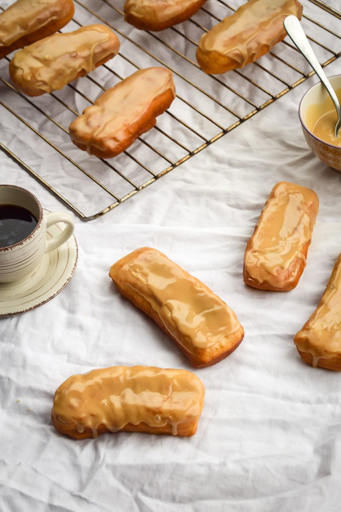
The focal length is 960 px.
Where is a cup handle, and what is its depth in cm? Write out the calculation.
Pixel: (63, 233)
Edges: (53, 250), (63, 211)
Apparent span = sqrt((63 - 53)**2 + (250 - 211)**2) = 40 px
Actual span ~ 3.7 cm
Depth = focal length * actual span / apparent span = 960 * 3.7 / 40 = 88.8 cm
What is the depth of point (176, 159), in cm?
102.1
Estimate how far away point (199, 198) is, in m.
0.98
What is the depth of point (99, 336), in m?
0.88
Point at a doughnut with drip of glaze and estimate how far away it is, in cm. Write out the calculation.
Pixel: (129, 401)
Edges: (52, 407), (203, 398)
Apparent span = sqrt((203 - 52)**2 + (407 - 398)**2) = 151 px
Actual span ~ 12.7 cm
Depth = focal length * actual span / apparent span = 960 * 12.7 / 151 = 80.7 cm
